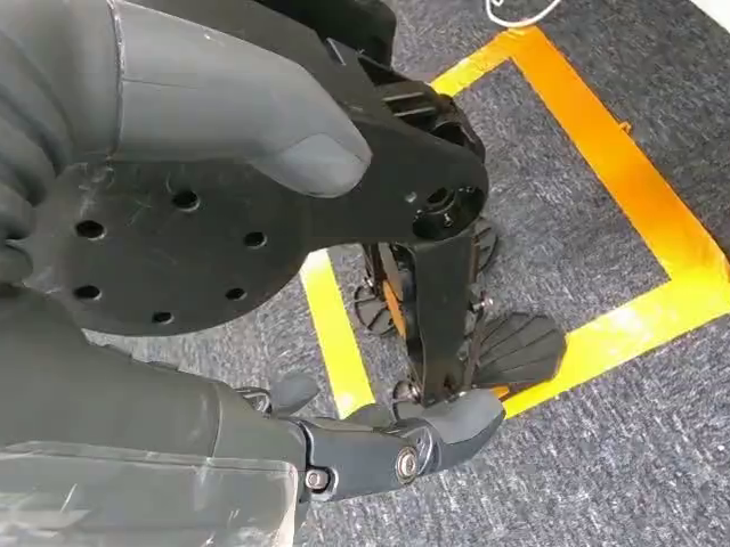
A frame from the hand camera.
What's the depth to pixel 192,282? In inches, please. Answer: 8 in
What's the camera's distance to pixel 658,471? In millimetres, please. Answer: 609 mm
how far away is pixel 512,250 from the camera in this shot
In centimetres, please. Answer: 82 cm
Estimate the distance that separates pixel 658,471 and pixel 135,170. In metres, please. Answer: 0.69 m
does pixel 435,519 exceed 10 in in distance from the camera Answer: yes
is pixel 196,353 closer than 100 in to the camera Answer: yes
